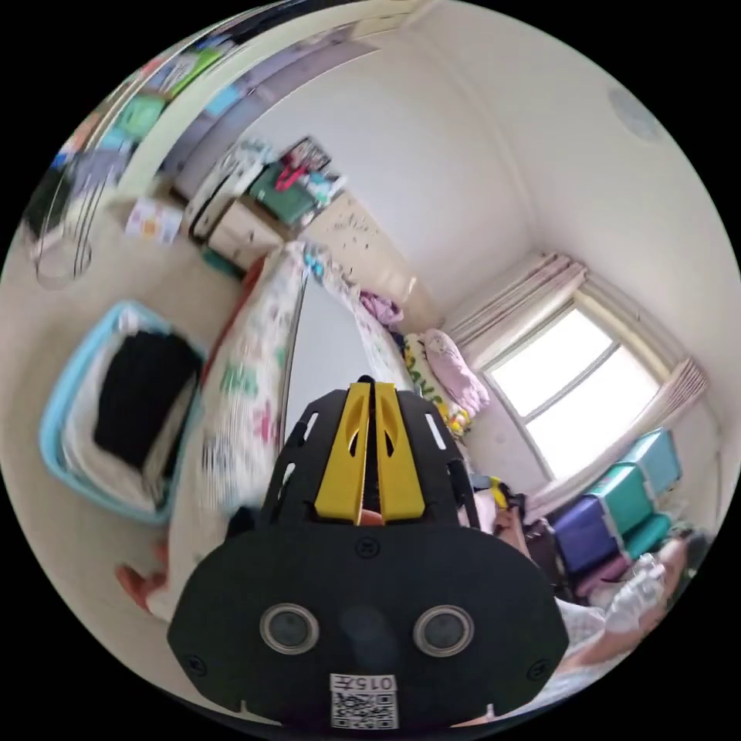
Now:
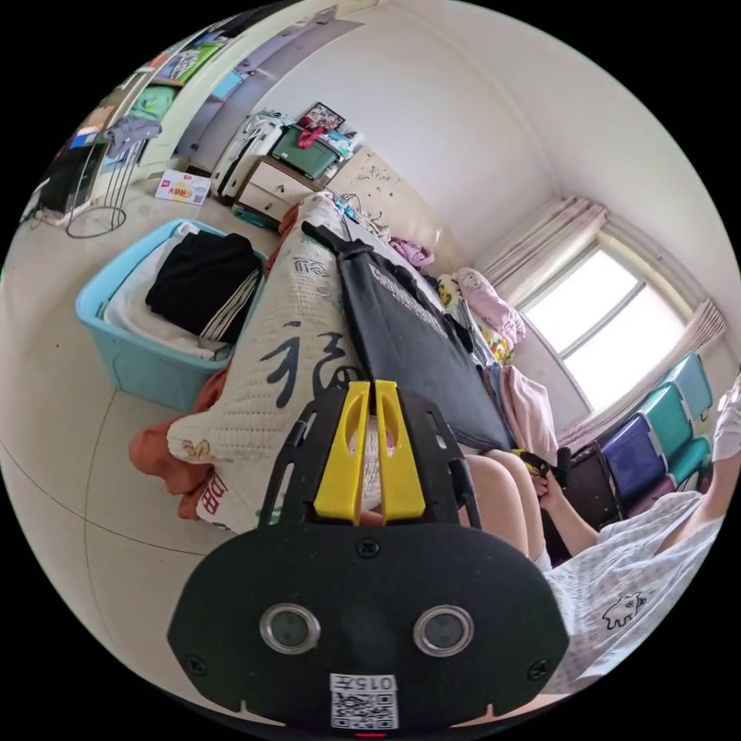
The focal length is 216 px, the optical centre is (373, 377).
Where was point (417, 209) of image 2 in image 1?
[392, 263]
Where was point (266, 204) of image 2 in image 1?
[235, 250]
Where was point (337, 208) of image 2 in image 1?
[305, 264]
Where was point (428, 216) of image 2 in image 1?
[403, 270]
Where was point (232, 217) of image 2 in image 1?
[200, 260]
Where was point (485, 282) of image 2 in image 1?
[451, 347]
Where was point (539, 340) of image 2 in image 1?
[503, 404]
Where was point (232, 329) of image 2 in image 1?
[169, 463]
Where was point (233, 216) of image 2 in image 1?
[201, 259]
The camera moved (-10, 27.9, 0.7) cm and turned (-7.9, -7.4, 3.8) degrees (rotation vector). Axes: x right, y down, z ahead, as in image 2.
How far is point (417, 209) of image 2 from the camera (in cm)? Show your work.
Match in image 1: (392, 263)
Lens distortion: too large to triangulate
Depth by eye ≈ 180.7 cm
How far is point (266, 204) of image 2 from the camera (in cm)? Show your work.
Match in image 1: (235, 250)
Lens distortion: too large to triangulate
Depth by eye ≈ 115.7 cm
